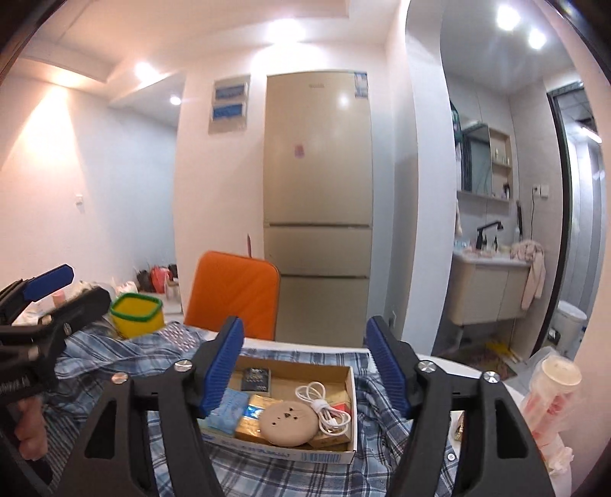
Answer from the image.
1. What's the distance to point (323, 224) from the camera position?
3.6ft
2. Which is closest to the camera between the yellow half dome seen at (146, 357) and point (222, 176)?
This photo doesn't show any yellow half dome.
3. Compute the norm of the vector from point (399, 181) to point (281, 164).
2.6ft
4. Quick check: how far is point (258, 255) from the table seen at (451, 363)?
4.7ft
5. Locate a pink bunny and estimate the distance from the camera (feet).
No pink bunny in view, so I can't say.
